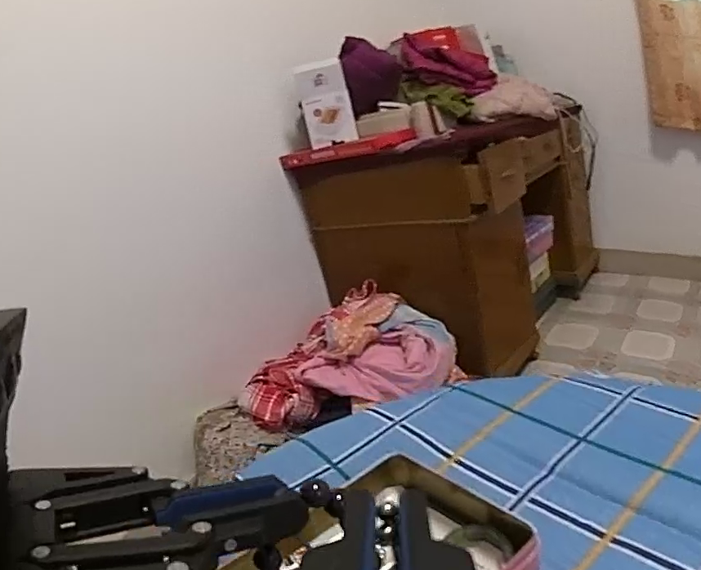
Taking 3 metres as the threshold, is pixel (x=216, y=260) beyond it from the camera?
[a] Yes [b] No
b
From where this photo was taken, how far away is pixel (x=477, y=193)?
[a] 2.40 metres [b] 1.23 metres [c] 4.70 metres
b
How far is pixel (x=673, y=307) from me, looking through this camera?
[a] 3.11 metres [b] 1.71 metres
b
What's the spatial distance between pixel (x=216, y=260) and pixel (x=670, y=230)?
[a] 3.10 metres [b] 1.87 metres
b
How far does the camera sit from pixel (x=670, y=230)?
[a] 4.09 metres [b] 8.78 metres [c] 1.90 metres
c
depth from camera for pixel (x=161, y=417)
[a] 1.90 metres [b] 1.25 metres
b
